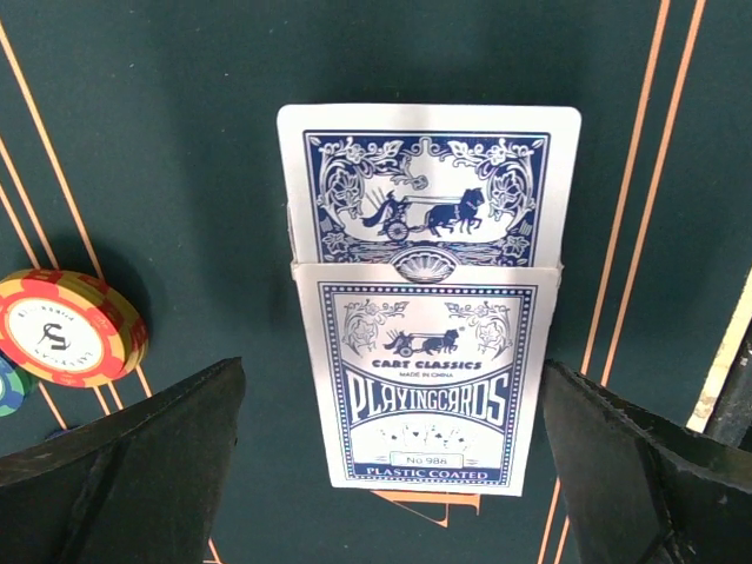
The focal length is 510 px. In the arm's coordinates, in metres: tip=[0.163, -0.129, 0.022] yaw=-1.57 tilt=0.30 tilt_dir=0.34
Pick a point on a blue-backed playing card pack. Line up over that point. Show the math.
Blue-backed playing card pack: pixel (431, 183)
Where the gripper would land: (392, 369)
Error right in the image: about 0.010 m
Error up in the image: about 0.059 m
Image right, in the arm's axes = (cos(yaw), sin(yaw)) = (cos(-1.57), sin(-1.57)) = (0.001, -1.000)
Image up, in the arm's axes = (-sin(yaw), cos(yaw)) = (1.000, 0.001)
Move = error right * image right + error up * image up = 0.010 * (0.001, -1.000) + 0.059 * (1.000, 0.001) = (0.059, -0.010) m
New position = tip + move = (0.163, -0.129) + (0.059, -0.010) = (0.222, -0.139) m
Length of the move = sqrt(0.059^2 + (-0.010)^2) = 0.060 m
Lined up before the move (within 0.02 m)? 0.060 >= 0.02, so no
